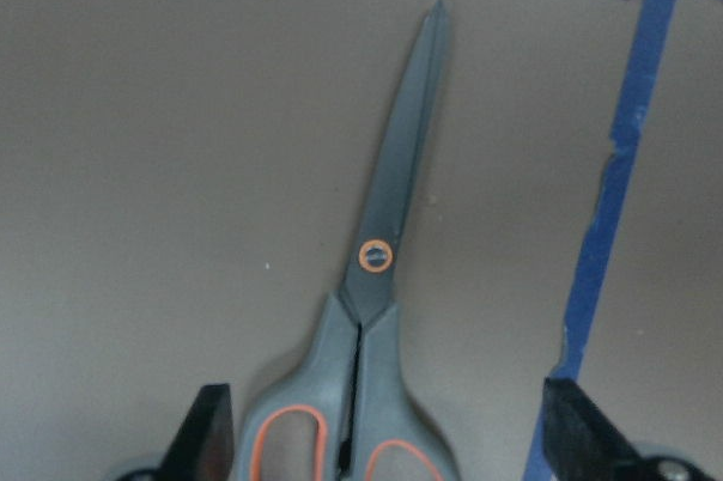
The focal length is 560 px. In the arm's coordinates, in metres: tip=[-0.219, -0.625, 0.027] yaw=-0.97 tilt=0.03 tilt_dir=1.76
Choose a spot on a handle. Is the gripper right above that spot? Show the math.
Handle: pixel (317, 390)
Going straight down, the gripper lands at: (381, 366)
Offset right in the picture ≈ -0.021 m
Offset up in the picture ≈ -0.009 m
Picture right, in the arm's axes = (cos(yaw), sin(yaw)) = (cos(-0.97), sin(-0.97)) = (0.565, -0.825)
Picture up, in the arm's axes = (-sin(yaw), cos(yaw)) = (0.825, 0.565)
Move = offset right × picture right + offset up × picture up = -0.021 × (0.565, -0.825) + (-0.009) × (0.825, 0.565) = (-0.019, 0.012) m
New position = tip + move = (-0.219, -0.625) + (-0.019, 0.012) = (-0.238, -0.613) m
Length of the move = √((-0.019)² + 0.012²) = 0.022 m
Lined up (within 0.02 m)? 0.022 ≥ 0.02, so no
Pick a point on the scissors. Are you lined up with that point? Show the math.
Scissors: pixel (346, 384)
Going straight down, the gripper lands at: (381, 366)
Offset right in the picture ≈ -0.011 m
Offset up in the picture ≈ -0.008 m
Picture right, in the arm's axes = (cos(yaw), sin(yaw)) = (cos(-0.97), sin(-0.97)) = (0.565, -0.825)
Picture up, in the arm's axes = (-sin(yaw), cos(yaw)) = (0.825, 0.565)
Move = offset right × picture right + offset up × picture up = -0.011 × (0.565, -0.825) + (-0.008) × (0.825, 0.565) = (-0.013, 0.005) m
New position = tip + move = (-0.219, -0.625) + (-0.013, 0.005) = (-0.232, -0.620) m
Length of the move = √((-0.013)² + 0.005²) = 0.014 m
Lined up (within 0.02 m)? 0.014 < 0.02, so yes
